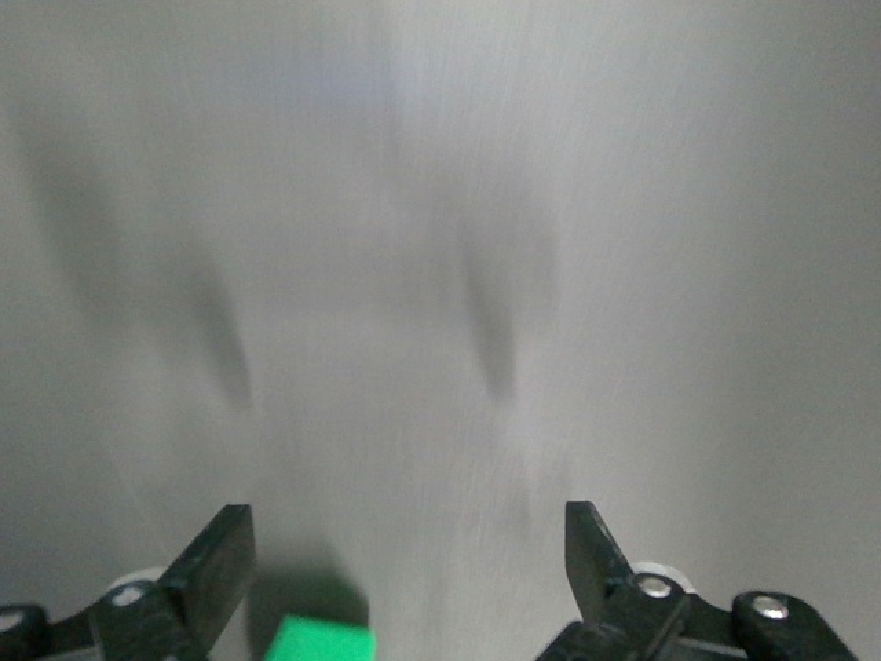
Q1. In gripper coordinates, how is the green cube offset from the fingertips? Measure in inches. No need to be exact. Reply in plain English.
A1. 2 inches left, 2 inches down and 1 inch forward in the hand's frame.

